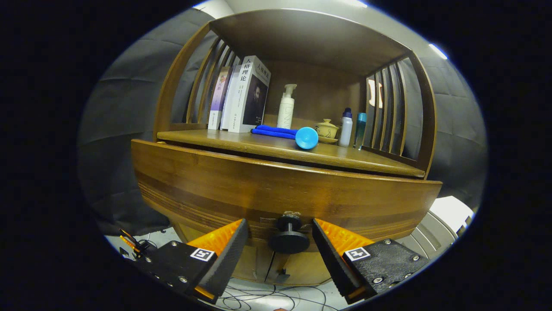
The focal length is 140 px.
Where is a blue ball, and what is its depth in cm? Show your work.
Location: (307, 135)
Edge pixels: (295, 138), (318, 138)
Size in the image = 318 - 295 = 23 px
Actual size: about 3.1 cm
Distance = focal length * actual size / size in the image = 140 * 3.1 / 23 = 18.9 cm
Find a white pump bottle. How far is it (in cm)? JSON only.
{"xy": [286, 103], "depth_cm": 39.4}
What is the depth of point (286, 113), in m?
0.403
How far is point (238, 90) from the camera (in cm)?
31.5
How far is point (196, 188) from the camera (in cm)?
14.9
